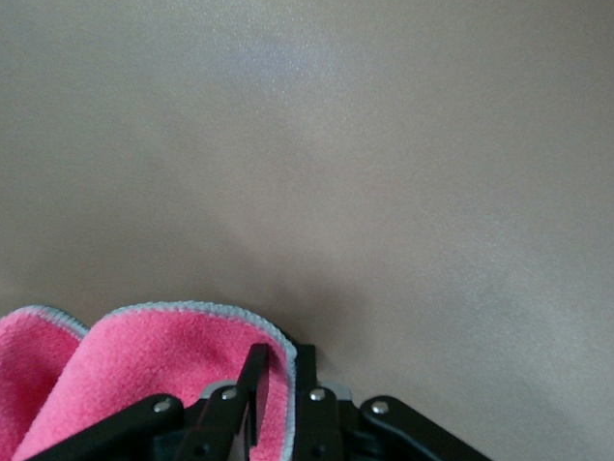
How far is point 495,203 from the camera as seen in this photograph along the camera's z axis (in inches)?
5.73

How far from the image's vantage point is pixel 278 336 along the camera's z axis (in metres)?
0.154

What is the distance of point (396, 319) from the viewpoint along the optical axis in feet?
0.506

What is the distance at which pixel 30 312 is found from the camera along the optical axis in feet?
0.527

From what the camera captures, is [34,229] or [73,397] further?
[34,229]

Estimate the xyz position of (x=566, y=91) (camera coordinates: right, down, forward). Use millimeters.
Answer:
(97, -52, 138)

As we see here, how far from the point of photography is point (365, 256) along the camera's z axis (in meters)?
0.152

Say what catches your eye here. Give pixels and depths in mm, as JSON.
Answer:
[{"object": "thin grey hem", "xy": [182, 309], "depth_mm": 153}]

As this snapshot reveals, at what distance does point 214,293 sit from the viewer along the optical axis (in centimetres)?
16.0

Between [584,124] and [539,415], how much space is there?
0.119 metres

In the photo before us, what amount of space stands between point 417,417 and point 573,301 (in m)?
0.090

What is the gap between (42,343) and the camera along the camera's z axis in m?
0.157

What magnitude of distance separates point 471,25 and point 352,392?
15.4cm

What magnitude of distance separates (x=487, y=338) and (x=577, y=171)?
0.074 m

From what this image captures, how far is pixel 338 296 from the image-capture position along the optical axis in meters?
0.155

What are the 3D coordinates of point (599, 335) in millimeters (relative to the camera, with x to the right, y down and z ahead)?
(118, 42, 148)

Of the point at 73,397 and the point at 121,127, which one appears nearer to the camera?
the point at 73,397
